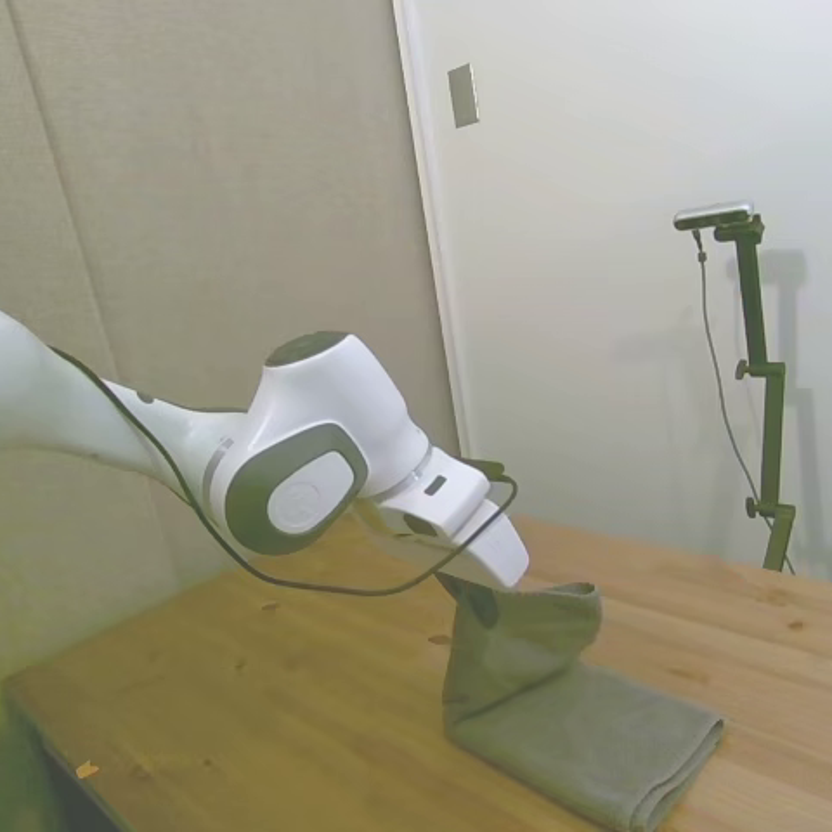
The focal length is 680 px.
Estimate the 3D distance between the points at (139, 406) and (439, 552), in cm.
27.6
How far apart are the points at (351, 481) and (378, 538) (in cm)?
18.6
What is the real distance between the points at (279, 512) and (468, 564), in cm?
18.0
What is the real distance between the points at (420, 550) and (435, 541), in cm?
3.7
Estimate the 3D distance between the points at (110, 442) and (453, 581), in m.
0.325
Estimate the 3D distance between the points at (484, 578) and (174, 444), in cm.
28.2
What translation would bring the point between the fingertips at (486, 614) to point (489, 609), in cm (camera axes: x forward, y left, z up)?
-1.1, -0.4, 0.9
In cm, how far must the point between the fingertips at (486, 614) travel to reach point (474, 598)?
4.7
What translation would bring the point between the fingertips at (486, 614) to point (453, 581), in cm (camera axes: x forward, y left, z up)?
-3.9, 3.2, 4.4
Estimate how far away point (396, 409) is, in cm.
55.3
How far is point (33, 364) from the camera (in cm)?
40.7
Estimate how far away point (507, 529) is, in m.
0.575
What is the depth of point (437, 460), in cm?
58.8
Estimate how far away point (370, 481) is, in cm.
55.3
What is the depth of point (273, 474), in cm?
47.9
